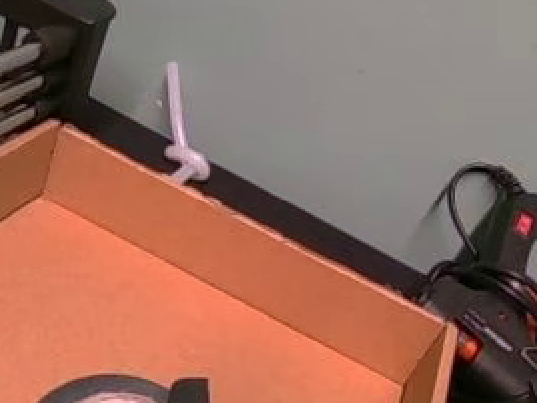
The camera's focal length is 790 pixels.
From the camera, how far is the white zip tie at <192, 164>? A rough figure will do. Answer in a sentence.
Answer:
In camera coordinates, the white zip tie at <192, 164> has a depth of 0.42 meters.
